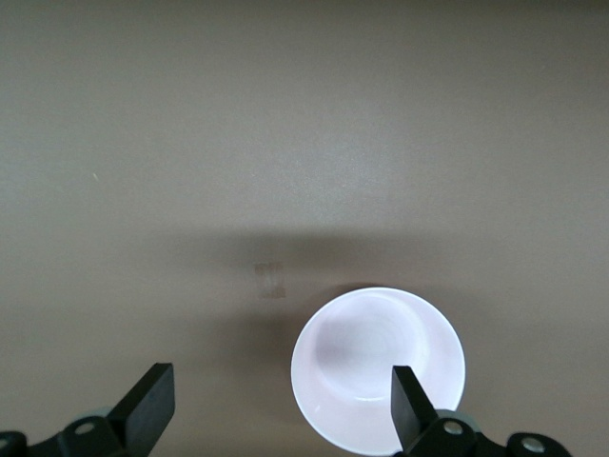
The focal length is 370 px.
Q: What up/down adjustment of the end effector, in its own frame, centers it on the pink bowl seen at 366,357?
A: It's 50 mm down in the gripper's frame.
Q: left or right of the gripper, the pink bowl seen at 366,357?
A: Confirmed: right.
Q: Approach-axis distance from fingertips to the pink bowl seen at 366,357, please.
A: 128 mm or so.
